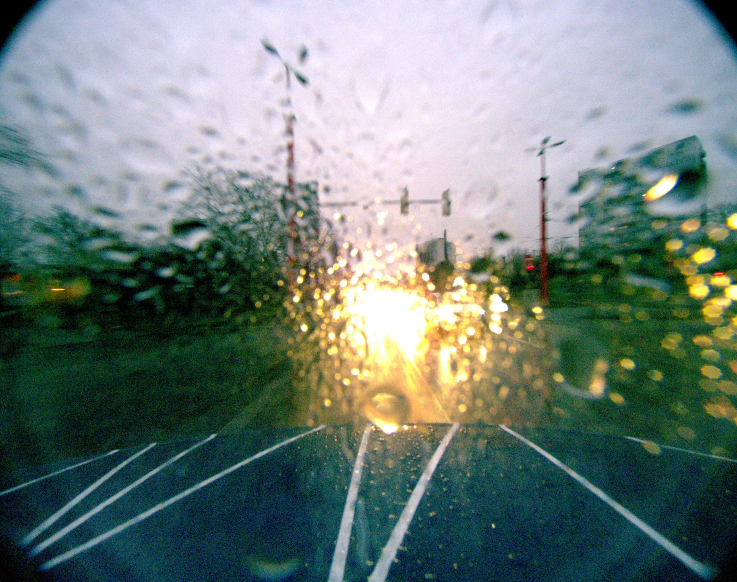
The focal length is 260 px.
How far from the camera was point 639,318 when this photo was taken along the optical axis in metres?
11.7

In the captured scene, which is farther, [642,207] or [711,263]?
[642,207]

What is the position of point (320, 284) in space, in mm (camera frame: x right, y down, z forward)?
(-9032, -1797, 47717)

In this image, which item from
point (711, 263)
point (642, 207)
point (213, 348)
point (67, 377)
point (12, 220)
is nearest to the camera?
point (67, 377)

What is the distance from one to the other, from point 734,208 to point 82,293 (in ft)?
343

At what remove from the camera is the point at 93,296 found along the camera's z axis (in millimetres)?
17429

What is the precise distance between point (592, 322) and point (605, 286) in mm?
52012

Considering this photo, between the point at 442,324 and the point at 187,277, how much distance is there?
896 inches

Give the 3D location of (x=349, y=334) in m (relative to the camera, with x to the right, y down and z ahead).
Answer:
(-0.84, 1.67, 10.65)

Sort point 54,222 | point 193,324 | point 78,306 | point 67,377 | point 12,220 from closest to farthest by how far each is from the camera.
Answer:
point 67,377
point 193,324
point 78,306
point 12,220
point 54,222

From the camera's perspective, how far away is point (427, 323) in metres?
12.0

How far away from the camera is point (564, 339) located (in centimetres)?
807

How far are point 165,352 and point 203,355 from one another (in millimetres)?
1831

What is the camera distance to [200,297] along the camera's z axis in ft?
62.5

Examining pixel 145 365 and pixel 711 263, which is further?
pixel 711 263

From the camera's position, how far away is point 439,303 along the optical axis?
40.8 ft

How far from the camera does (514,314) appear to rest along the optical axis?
1590 centimetres

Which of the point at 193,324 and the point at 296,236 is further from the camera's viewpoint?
the point at 193,324

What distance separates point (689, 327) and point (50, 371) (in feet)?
64.7

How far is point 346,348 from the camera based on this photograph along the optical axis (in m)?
7.99

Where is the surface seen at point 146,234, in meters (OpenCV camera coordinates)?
(-16.74, -4.44, 19.42)

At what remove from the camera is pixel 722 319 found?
36.3 ft

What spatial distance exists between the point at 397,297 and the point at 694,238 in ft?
289
